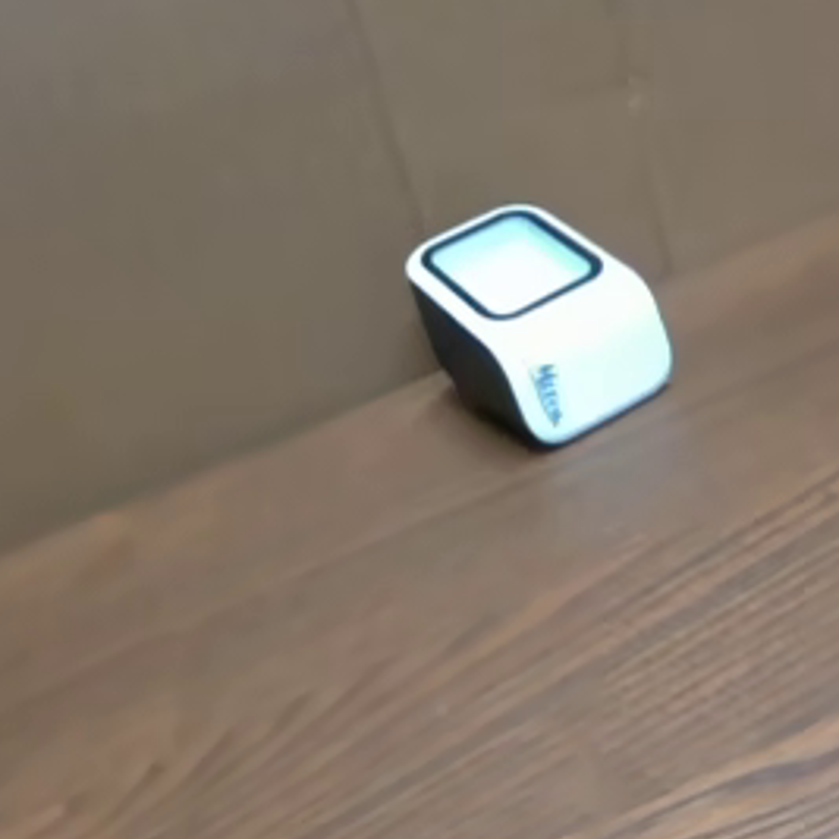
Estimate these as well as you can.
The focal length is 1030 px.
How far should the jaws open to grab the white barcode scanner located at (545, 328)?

approximately 0.112 metres

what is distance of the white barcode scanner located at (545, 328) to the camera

approximately 0.493 metres

